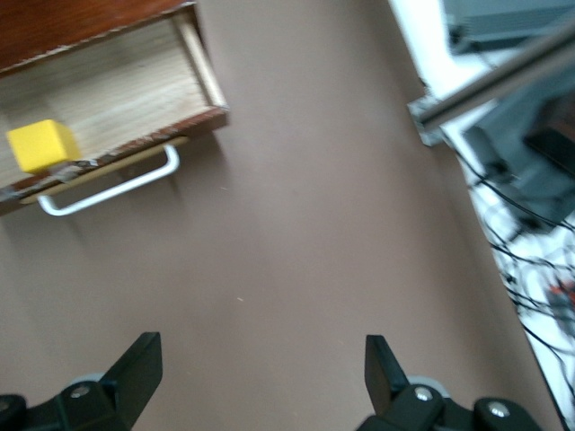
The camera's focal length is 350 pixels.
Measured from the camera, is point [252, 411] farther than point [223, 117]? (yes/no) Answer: yes
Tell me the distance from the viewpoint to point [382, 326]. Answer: 61.9 centimetres
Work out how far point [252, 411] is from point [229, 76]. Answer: 57.2 centimetres
